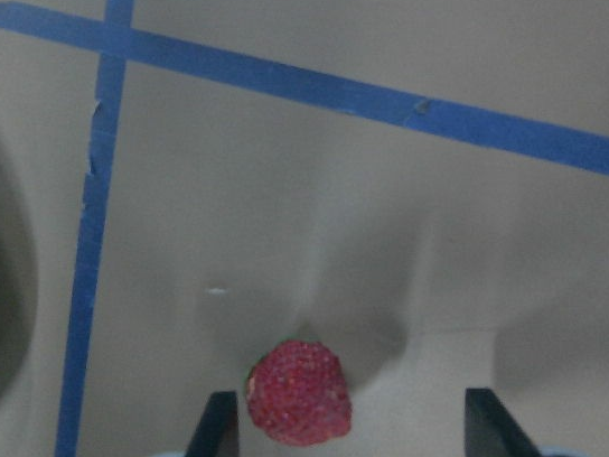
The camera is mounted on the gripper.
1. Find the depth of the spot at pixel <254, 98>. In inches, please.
about 6.3 inches
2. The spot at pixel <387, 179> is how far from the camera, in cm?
about 15.6 centimetres
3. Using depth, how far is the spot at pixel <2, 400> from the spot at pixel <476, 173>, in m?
about 0.201 metres
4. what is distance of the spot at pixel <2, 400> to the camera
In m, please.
about 0.211 metres
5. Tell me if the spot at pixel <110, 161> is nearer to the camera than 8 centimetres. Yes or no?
no
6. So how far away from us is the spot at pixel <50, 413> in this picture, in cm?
about 20.7 centimetres
